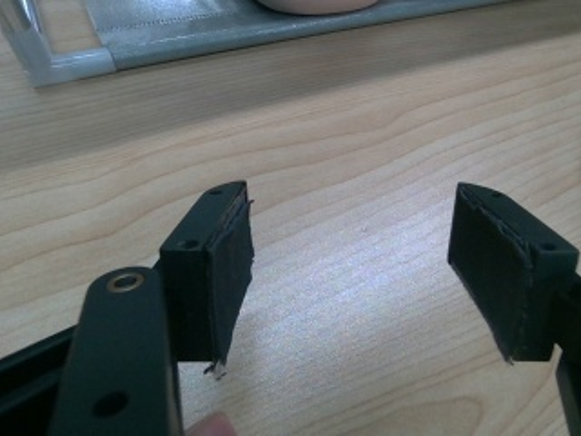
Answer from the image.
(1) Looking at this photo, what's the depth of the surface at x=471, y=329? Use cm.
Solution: 14.4 centimeters
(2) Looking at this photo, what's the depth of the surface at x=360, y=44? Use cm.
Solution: 22.9 centimeters
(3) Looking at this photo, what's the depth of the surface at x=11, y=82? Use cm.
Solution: 18.7 centimeters
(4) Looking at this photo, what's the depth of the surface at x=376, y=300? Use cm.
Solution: 14.8 centimeters
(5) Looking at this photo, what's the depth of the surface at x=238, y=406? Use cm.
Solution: 12.6 centimeters
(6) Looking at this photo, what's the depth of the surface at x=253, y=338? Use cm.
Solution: 13.7 centimeters
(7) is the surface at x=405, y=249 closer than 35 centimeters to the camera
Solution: Yes
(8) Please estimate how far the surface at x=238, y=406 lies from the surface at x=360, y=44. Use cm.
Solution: 20.0 centimeters
